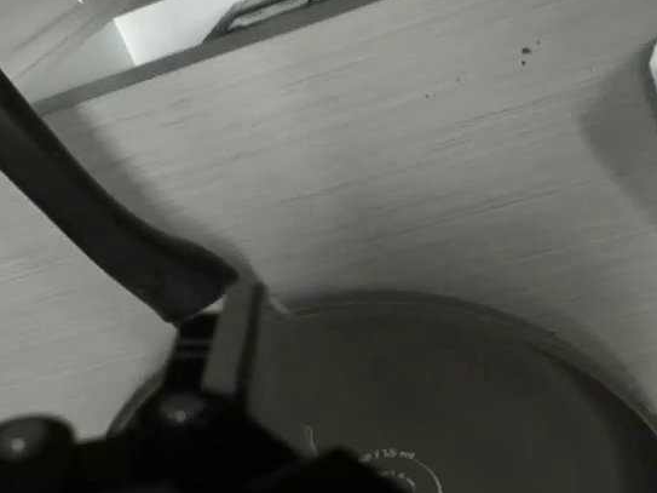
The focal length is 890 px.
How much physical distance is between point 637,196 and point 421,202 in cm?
10.0

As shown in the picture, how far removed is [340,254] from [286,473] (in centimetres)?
35.2

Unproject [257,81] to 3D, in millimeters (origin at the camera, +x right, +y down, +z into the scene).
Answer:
(-33, -76, 410)

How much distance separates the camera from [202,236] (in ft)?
1.482

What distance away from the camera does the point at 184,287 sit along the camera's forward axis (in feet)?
1.345

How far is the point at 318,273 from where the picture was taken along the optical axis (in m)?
0.454

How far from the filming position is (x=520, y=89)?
1.291 feet

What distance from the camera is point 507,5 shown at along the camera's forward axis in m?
0.377

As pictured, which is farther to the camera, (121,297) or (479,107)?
(121,297)

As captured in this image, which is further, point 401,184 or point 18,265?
point 18,265

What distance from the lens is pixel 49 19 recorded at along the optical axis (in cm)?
86.8

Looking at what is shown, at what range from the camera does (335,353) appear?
1.521 ft

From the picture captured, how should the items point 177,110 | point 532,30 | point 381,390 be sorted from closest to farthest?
point 532,30 < point 177,110 < point 381,390

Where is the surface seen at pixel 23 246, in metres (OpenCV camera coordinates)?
(-0.161, 0.000, 0.472)

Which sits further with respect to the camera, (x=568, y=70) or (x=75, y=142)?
(x=75, y=142)

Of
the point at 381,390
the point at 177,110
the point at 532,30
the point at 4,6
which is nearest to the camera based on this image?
the point at 532,30

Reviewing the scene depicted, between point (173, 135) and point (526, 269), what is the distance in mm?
185

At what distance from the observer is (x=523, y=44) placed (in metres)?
0.384

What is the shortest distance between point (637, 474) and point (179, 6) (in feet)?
1.974

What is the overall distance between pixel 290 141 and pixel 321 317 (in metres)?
0.093

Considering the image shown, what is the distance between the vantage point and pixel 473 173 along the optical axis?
0.416 metres

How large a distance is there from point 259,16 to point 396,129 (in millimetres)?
425

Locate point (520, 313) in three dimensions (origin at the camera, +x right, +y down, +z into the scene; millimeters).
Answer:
(97, 34, 449)
